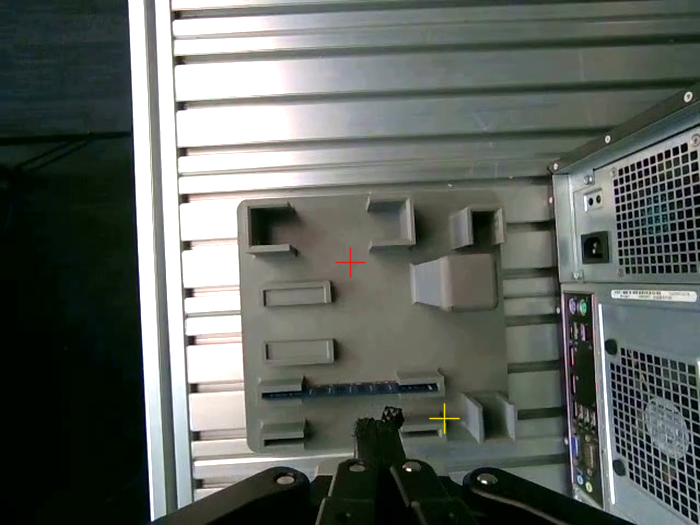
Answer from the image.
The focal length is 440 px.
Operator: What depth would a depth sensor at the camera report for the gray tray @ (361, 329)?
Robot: 14.1 inches
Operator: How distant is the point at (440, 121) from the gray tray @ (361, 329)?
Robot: 7.5 inches
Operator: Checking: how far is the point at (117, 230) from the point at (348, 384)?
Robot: 41.4 inches
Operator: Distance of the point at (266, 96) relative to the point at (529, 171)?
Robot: 9.3 inches
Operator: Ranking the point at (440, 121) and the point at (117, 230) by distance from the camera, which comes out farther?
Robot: the point at (117, 230)
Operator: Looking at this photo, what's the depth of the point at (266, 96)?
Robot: 14.6 inches
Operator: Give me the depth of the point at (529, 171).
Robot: 14.6 inches
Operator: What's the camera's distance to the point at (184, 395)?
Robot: 14.1 inches
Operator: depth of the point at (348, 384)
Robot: 13.9 inches
